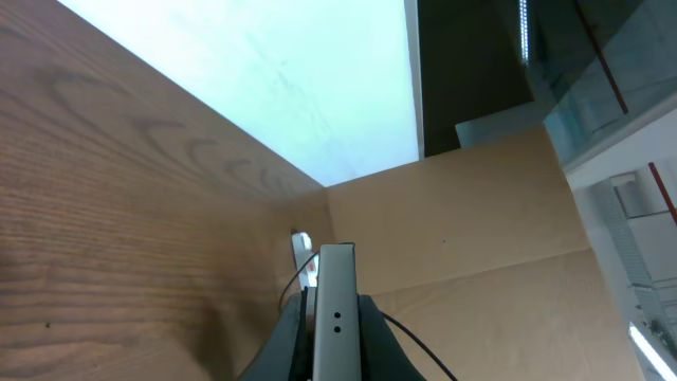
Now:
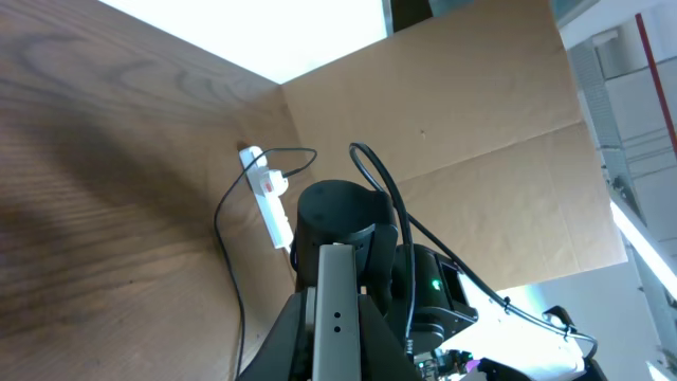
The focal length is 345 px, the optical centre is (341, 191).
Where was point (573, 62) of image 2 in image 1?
[593, 199]
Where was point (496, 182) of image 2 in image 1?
[511, 296]
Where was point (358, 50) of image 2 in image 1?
[394, 168]
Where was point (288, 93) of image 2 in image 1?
[331, 195]
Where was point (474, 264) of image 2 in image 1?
[490, 377]
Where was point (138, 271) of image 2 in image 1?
[219, 307]
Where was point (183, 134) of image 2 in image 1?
[258, 215]
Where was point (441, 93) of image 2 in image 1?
[462, 211]
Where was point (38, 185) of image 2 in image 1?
[182, 231]
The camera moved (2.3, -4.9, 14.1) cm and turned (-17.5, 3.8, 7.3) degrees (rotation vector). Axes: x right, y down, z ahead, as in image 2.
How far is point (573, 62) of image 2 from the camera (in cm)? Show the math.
Same point in image 1: (593, 199)
Lens distortion: small
Without the rotation = (593, 199) rotated by (17.5, -3.8, -7.3) degrees = (564, 62)
Parallax in x = 564 − 573 = -9 px, too small to triangulate
Depth ≈ 293.3 cm
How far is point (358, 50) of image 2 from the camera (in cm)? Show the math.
Same point in image 1: (394, 168)
Lens distortion: small
Without the rotation = (394, 168) rotated by (17.5, -3.8, -7.3) degrees = (363, 52)
Parallax in x = 363 − 358 = 5 px, too small to triangulate
Depth ≈ 100.6 cm
